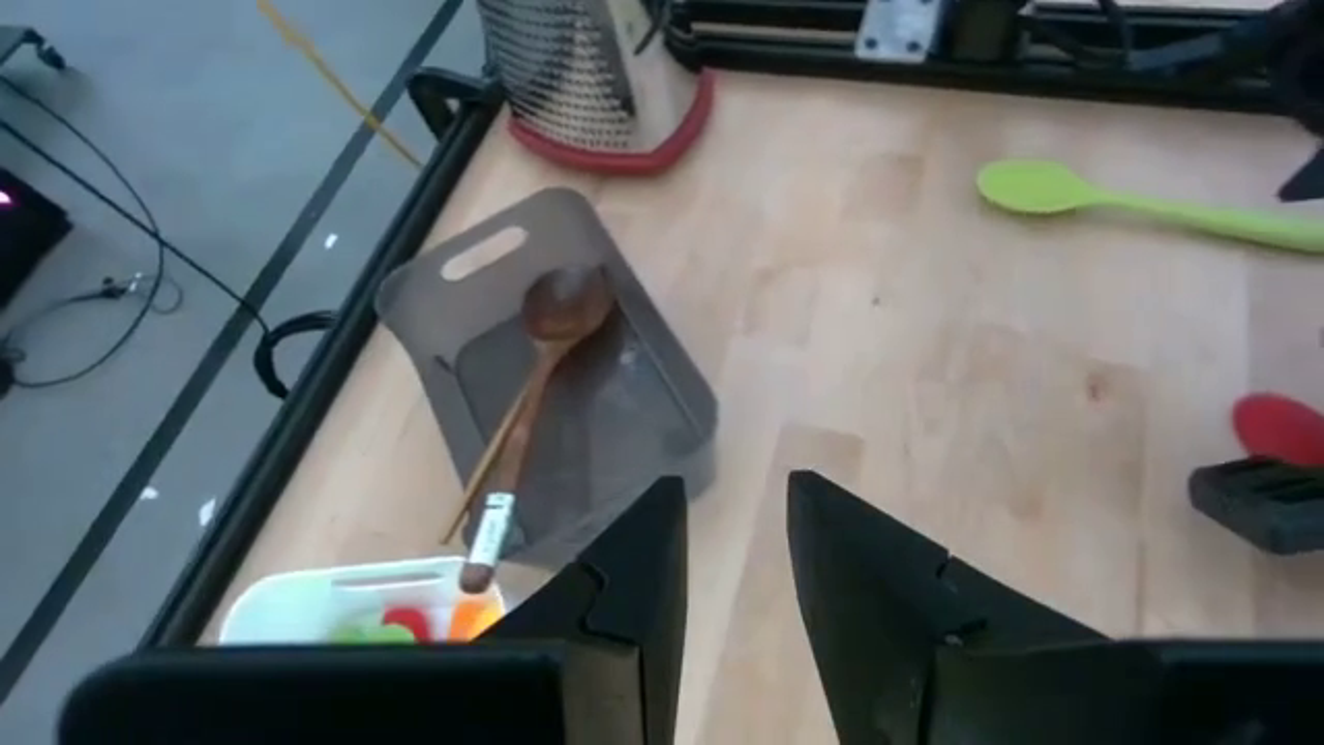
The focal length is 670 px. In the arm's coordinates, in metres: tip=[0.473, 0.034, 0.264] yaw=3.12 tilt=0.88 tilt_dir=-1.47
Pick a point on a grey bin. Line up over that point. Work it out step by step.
Grey bin: pixel (619, 448)
Spot straight below the gripper: (762, 677)
Error right in the picture: about -0.077 m
Error up in the picture: about 0.126 m
Picture right, in the arm's axes = (cos(yaw), sin(yaw)) = (cos(3.12), sin(3.12)) = (-1.000, 0.022)
Picture up, in the arm's axes = (-sin(yaw), cos(yaw)) = (-0.022, -1.000)
Move = error right * picture right + error up * picture up = -0.077 * (-1.000, 0.022) + 0.126 * (-0.022, -1.000) = (0.074, -0.128) m
Target = tip + move = (0.473, 0.034) + (0.074, -0.128) = (0.547, -0.094) m
Distance to move = sqrt(0.074^2 + (-0.128)^2) = 0.148 m
Already lined up (within 0.02 m)? 0.148 >= 0.02, so no
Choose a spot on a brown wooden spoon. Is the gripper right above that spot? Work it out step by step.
Brown wooden spoon: pixel (565, 307)
Spot straight below the gripper: (762, 677)
Error right in the picture: about -0.104 m
Error up in the picture: about 0.203 m
Picture right, in the arm's axes = (cos(yaw), sin(yaw)) = (cos(3.12), sin(3.12)) = (-1.000, 0.022)
Picture up, in the arm's axes = (-sin(yaw), cos(yaw)) = (-0.022, -1.000)
Move = error right * picture right + error up * picture up = -0.104 * (-1.000, 0.022) + 0.203 * (-0.022, -1.000) = (0.100, -0.205) m
Target = tip + move = (0.473, 0.034) + (0.100, -0.205) = (0.573, -0.171) m
Distance to move = sqrt(0.100^2 + (-0.205)^2) = 0.228 m
Lined up (within 0.02 m)? 0.228 >= 0.02, so no
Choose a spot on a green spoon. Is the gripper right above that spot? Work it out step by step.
Green spoon: pixel (1120, 201)
Spot straight below the gripper: (762, 677)
Error right in the picture: about 0.234 m
Error up in the picture: about 0.259 m
Picture right, in the arm's axes = (cos(yaw), sin(yaw)) = (cos(3.12), sin(3.12)) = (-1.000, 0.022)
Picture up, in the arm's axes = (-sin(yaw), cos(yaw)) = (-0.022, -1.000)
Move = error right * picture right + error up * picture up = 0.234 * (-1.000, 0.022) + 0.259 * (-0.022, -1.000) = (-0.240, -0.254) m
Target = tip + move = (0.473, 0.034) + (-0.240, -0.254) = (0.233, -0.220) m
Distance to move = sqrt((-0.240)^2 + (-0.254)^2) = 0.349 m
Lined up (within 0.02 m)? 0.349 >= 0.02, so no
